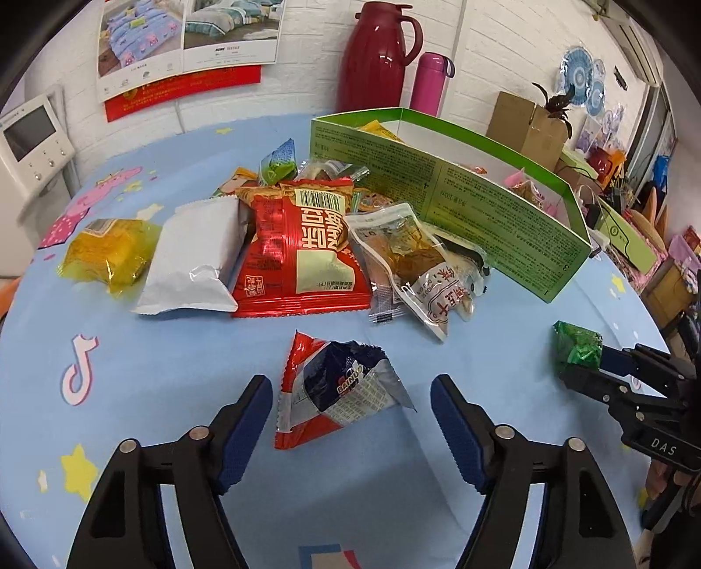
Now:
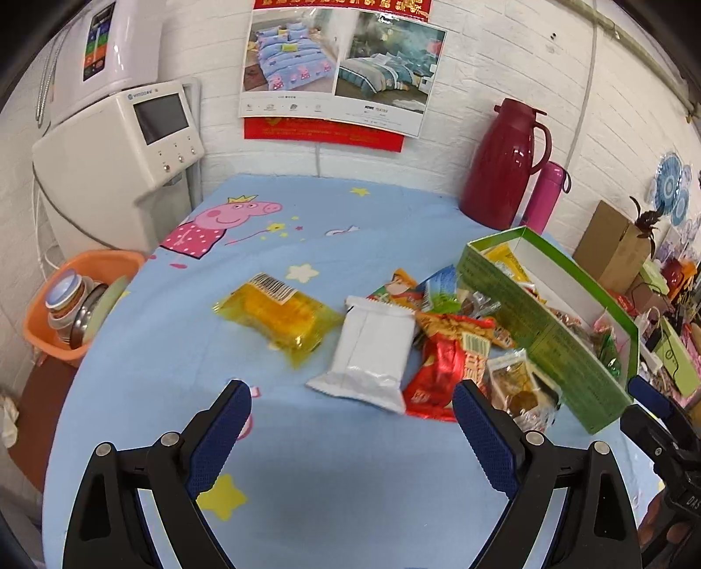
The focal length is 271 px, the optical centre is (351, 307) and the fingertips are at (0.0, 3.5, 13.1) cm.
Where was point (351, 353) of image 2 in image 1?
[163, 257]
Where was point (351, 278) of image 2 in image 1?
[192, 198]
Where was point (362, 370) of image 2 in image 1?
[175, 272]
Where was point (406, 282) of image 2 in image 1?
[245, 176]
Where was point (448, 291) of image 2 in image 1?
[281, 159]
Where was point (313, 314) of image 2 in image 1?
[131, 233]
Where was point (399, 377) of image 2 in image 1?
[217, 265]
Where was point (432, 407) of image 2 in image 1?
[281, 298]
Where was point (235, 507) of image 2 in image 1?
[91, 481]
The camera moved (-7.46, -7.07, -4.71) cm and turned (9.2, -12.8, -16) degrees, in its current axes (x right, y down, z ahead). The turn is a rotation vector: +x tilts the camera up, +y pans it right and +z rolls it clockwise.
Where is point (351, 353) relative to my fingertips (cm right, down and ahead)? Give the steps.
Same point in image 1: (163, 257)
Lens distortion: too large to triangulate
Depth by eye ≈ 21.2 cm
Right of the camera = (x - centre x) · depth / focal length = (351 - 351) · 21.2 / 271 = 0.0 cm
Down from the camera = (y - centre y) · depth / focal length = (353 - 307) · 21.2 / 271 = 3.6 cm
Offset = (right, down, depth) - fingertips = (0.0, 3.6, 21.2) - (0.0, 3.5, 13.1) = (0.0, 0.1, 8.1) cm
Between the fingers? no
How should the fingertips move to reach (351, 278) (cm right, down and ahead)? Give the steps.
Same point in image 1: (192, 198)
Lens distortion: too large to triangulate
Depth by eye ≈ 32.7 cm
Right of the camera = (x - centre x) · depth / focal length = (351 - 351) · 32.7 / 271 = 0.0 cm
Down from the camera = (y - centre y) · depth / focal length = (278 - 307) · 32.7 / 271 = -3.5 cm
Offset = (right, down, depth) - fingertips = (0.0, -3.5, 32.7) - (0.0, 3.5, 13.1) = (0.0, -7.0, 19.6) cm
Between the fingers? no
